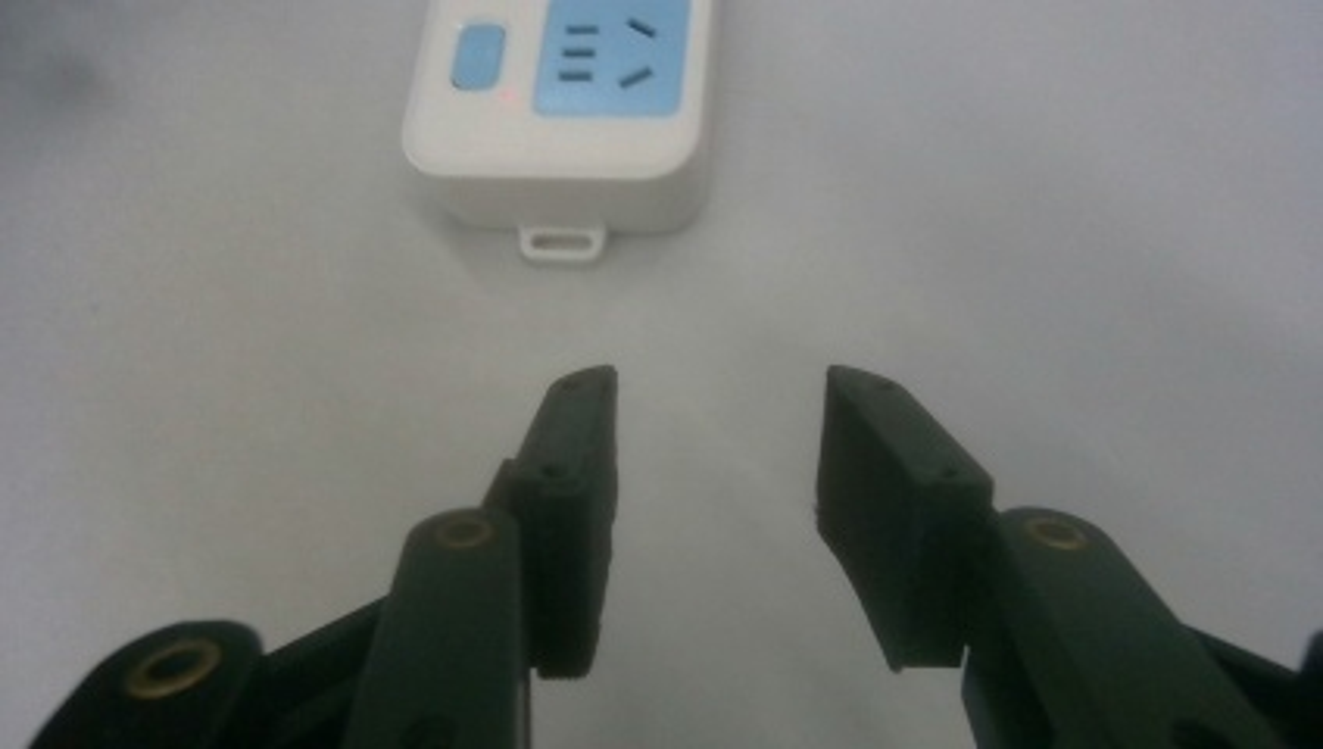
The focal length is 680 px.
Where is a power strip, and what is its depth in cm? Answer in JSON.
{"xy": [556, 101], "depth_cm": 15.7}
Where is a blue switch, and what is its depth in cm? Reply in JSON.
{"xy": [478, 51], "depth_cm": 16.3}
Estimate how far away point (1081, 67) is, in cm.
17.7
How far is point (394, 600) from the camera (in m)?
0.06
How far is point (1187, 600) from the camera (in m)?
0.14
